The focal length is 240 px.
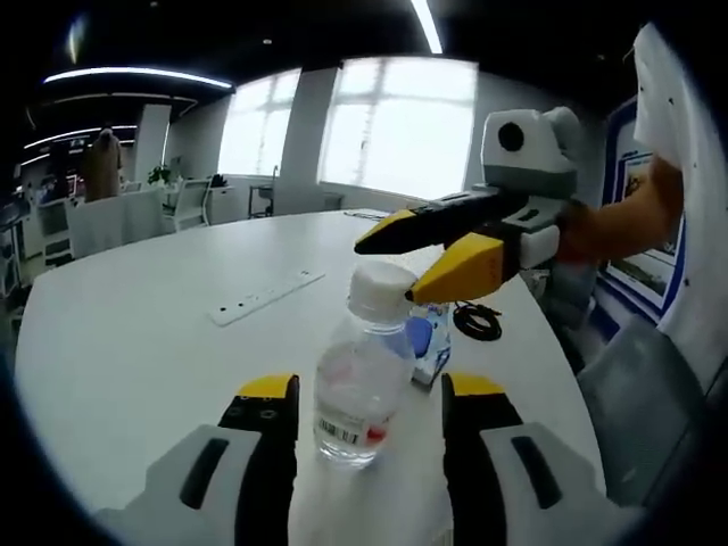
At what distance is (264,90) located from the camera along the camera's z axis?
9.309ft

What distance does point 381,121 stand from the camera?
238.2 cm

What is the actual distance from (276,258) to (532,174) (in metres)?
0.586

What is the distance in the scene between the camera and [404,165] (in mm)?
2443

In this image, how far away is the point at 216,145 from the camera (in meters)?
3.422

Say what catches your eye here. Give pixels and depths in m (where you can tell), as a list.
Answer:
- clear plastic water bottle [362, 381]
- grey chair [648, 386]
- white power strip [266, 298]: 0.400 m
- white table [137, 353]
- coiled black cable [478, 321]

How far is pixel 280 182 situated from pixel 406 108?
1.957 m

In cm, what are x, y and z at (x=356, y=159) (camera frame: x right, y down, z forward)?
(-16.9, -130.8, 263.3)

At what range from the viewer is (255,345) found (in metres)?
0.284

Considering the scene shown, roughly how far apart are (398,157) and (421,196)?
0.509 m

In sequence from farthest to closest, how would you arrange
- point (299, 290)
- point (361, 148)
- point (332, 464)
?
point (361, 148) > point (299, 290) > point (332, 464)

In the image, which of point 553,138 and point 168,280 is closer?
point 553,138

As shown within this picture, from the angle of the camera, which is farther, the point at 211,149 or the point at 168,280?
the point at 211,149

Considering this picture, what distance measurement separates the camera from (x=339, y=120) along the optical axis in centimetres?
255.8

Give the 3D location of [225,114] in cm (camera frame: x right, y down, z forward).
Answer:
(-276.3, -296.4, 321.0)

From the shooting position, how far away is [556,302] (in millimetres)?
1595

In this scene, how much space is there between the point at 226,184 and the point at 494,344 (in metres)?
3.779

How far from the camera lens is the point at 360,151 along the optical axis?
2.587 meters
